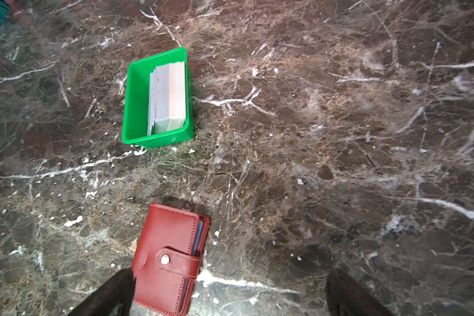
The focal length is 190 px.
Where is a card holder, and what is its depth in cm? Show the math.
Pixel: (170, 247)
Edges: (135, 252), (198, 270)
Size in pixels = sqrt((198 - 135)**2 + (270 - 252)**2) = 66 px
Real size ~ 8.0 cm
Distance = focal length * real size / size in pixels = 190 * 8.0 / 66 = 23.0 cm
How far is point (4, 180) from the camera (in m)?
0.346
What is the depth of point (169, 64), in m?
0.269
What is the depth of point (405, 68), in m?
0.238
